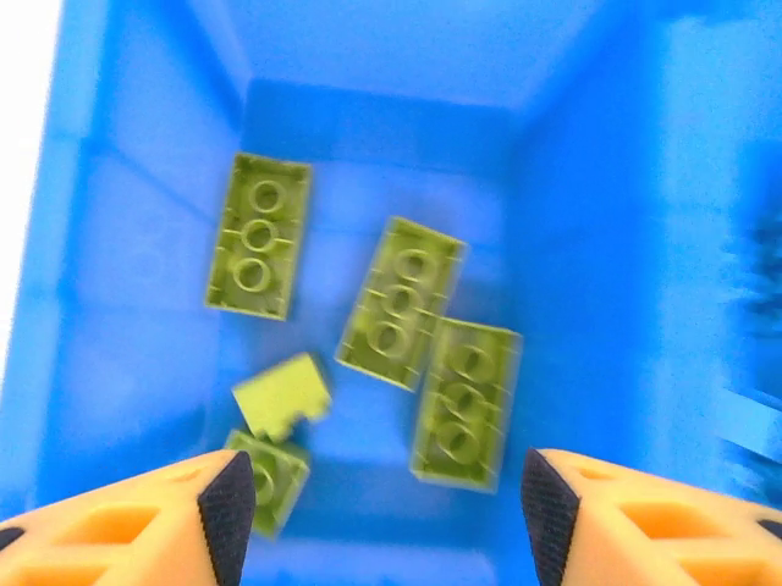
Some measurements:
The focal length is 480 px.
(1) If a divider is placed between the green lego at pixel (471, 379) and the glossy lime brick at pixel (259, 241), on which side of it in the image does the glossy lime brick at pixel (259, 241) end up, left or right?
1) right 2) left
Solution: 2
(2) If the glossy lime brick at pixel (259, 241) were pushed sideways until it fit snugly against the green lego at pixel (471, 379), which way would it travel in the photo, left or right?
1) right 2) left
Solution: 1
